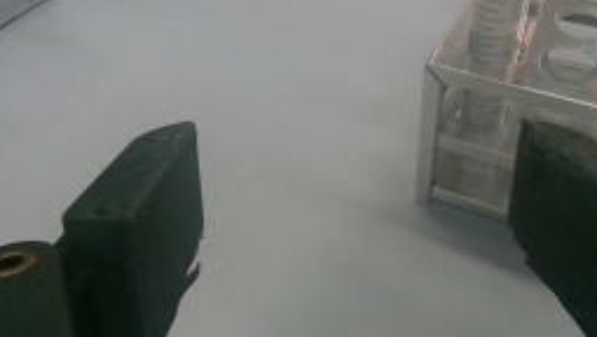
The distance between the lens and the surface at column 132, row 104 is 276 mm.
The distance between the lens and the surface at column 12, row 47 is 324 mm.
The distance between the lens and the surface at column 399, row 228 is 206 mm.
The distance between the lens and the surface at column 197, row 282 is 201 mm.
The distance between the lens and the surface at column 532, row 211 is 93 mm.
